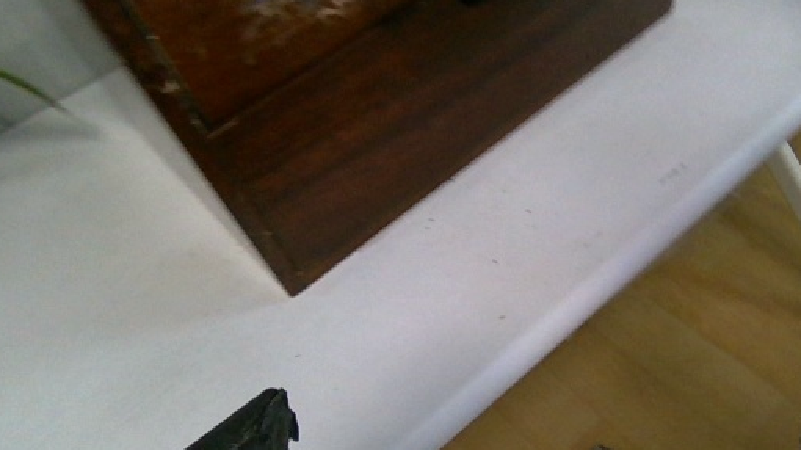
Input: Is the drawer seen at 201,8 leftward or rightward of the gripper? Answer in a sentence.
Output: The lateral correction needed for the drawer seen at 201,8 is to the left.
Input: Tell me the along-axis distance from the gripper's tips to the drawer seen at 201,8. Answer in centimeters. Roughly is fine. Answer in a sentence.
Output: In the gripper's forward direction, the gap from the tips to the drawer seen at 201,8 measures 19 centimeters.
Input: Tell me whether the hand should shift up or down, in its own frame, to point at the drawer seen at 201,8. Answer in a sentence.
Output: To aim directly at the drawer seen at 201,8, the end effector must shift, in its own frame, up.
